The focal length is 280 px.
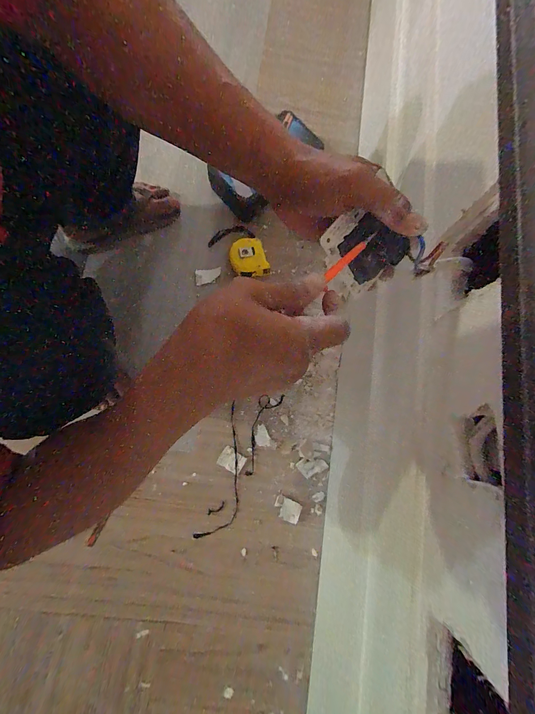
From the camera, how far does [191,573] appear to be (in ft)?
1.745

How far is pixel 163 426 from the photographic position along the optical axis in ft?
1.075

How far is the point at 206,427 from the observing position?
56.7 centimetres

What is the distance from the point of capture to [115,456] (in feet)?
0.950

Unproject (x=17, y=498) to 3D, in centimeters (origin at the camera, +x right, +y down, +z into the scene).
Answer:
(-20.8, 11.7, 23.4)

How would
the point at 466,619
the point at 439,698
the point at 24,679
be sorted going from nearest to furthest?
the point at 466,619
the point at 439,698
the point at 24,679

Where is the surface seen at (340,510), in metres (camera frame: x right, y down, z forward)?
(0.120, 0.252, 0.461)

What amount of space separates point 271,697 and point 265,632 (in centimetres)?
10.1

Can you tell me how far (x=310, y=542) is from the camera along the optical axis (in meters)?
0.529

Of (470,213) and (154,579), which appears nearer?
(470,213)

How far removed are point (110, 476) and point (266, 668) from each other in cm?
49.2

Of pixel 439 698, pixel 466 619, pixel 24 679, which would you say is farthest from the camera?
pixel 24 679

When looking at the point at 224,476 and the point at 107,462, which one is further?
the point at 224,476

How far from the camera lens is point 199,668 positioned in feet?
1.639

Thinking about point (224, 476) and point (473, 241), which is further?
point (224, 476)

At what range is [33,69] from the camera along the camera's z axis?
20.9cm

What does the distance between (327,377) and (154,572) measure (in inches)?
19.34

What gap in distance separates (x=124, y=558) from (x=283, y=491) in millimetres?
313

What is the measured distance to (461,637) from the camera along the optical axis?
0.209 metres

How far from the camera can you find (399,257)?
256 millimetres

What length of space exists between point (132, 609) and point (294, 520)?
0.320m

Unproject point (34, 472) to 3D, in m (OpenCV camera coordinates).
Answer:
(-0.206, 0.102, 0.249)
